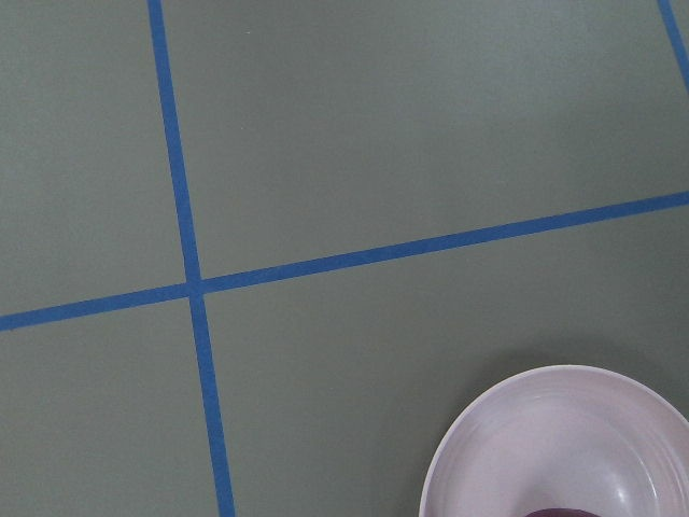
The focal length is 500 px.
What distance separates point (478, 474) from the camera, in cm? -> around 33.5 centimeters
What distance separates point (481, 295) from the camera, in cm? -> around 36.0 centimeters
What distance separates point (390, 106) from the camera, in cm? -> around 38.1 centimeters
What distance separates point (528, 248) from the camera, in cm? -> around 36.8 centimeters
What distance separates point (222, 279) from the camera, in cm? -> around 35.4 centimeters
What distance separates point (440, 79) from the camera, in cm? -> around 38.7 centimeters
